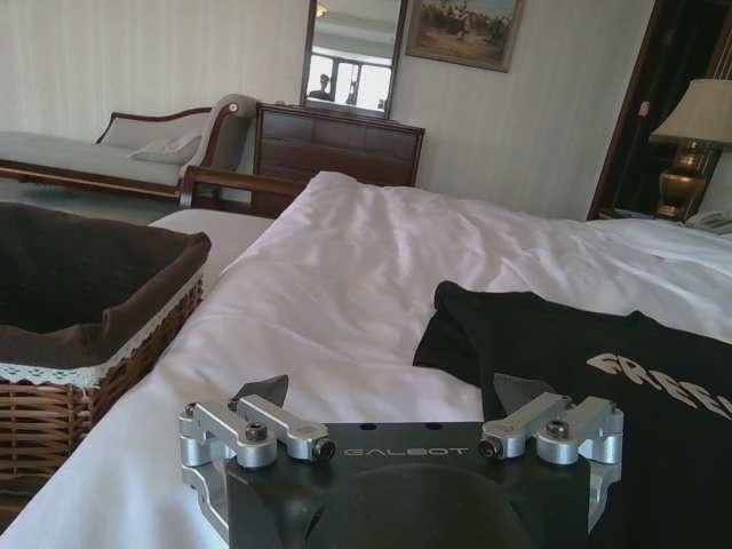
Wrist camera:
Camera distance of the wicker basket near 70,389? 13.1 in
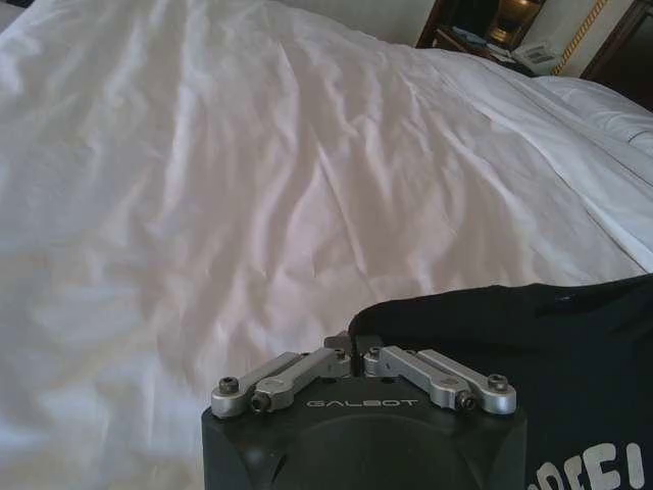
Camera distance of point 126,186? 17.0 in
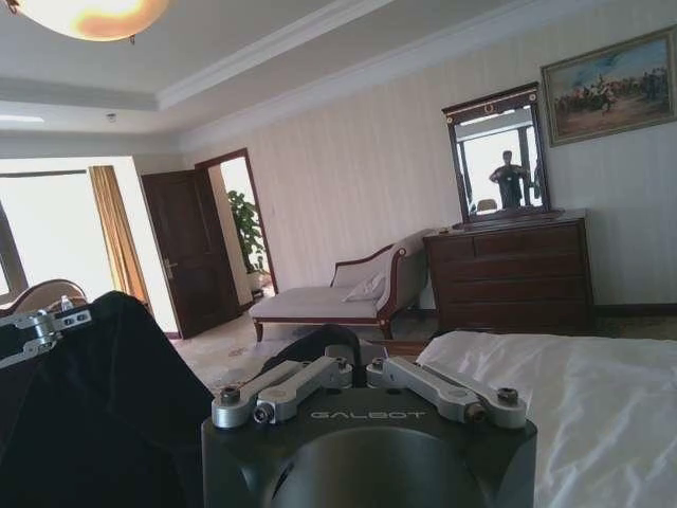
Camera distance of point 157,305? 190.9 in
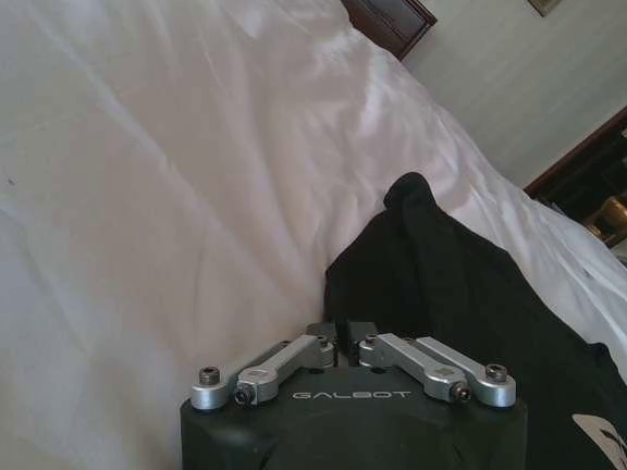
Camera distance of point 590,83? 120.6 in
